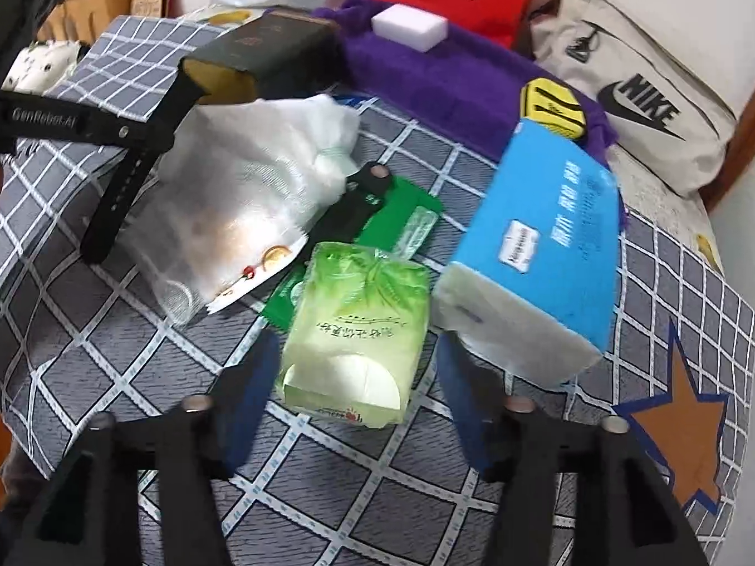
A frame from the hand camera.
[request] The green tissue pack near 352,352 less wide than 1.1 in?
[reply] no
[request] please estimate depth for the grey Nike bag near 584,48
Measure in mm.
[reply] About 308 mm from the camera.
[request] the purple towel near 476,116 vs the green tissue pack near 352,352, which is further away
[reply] The purple towel, by depth.
